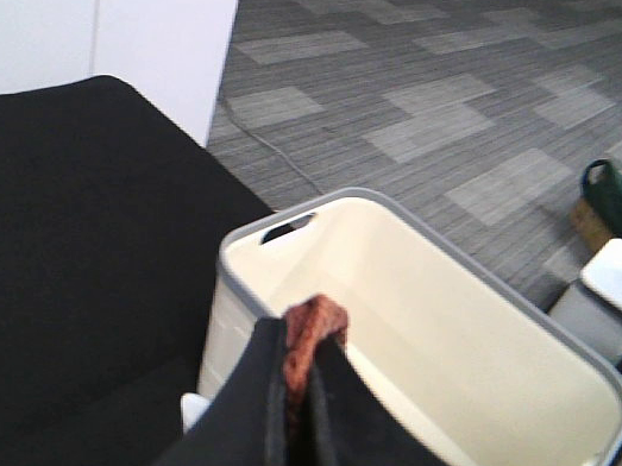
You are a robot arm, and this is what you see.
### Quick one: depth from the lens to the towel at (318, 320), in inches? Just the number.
4.4

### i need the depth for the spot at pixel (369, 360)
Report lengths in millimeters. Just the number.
793

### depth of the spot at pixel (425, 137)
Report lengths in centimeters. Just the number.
308.7

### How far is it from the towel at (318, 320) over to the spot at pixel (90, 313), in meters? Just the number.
0.654

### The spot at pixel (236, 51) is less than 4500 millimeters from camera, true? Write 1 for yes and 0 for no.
1

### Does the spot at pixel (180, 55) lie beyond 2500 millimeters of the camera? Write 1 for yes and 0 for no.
0

